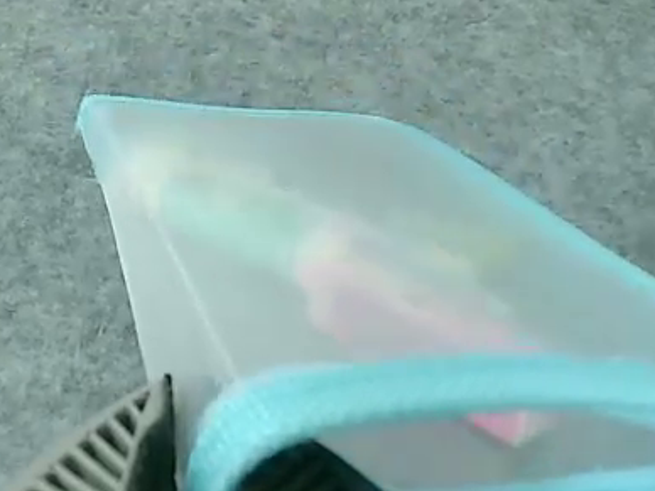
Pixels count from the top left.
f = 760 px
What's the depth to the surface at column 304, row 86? 12.7 inches.
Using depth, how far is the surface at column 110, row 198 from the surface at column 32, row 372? 2.6 inches.
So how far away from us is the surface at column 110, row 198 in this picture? 10.5 inches.
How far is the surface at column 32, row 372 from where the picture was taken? 9.7 inches.
